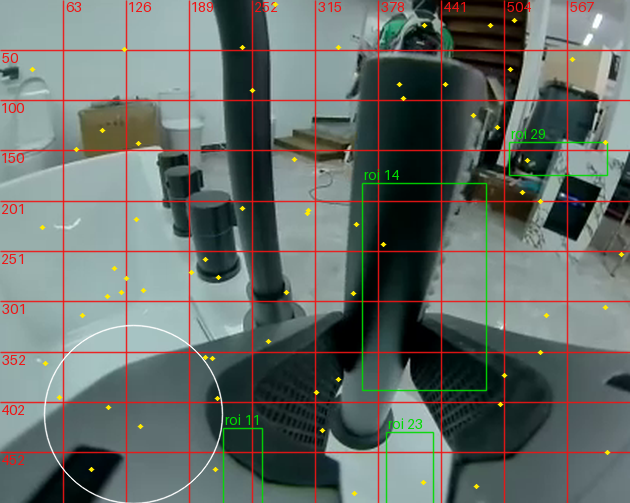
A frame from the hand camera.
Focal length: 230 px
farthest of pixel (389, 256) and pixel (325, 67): Pixel (325, 67)
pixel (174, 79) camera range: 1.9 meters
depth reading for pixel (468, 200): 1.9 meters
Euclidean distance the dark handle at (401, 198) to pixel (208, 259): 0.2 meters
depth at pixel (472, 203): 1.8 meters
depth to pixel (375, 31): 2.9 meters
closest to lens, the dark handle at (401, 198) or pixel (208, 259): The dark handle at (401, 198)
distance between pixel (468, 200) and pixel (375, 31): 3.6 meters
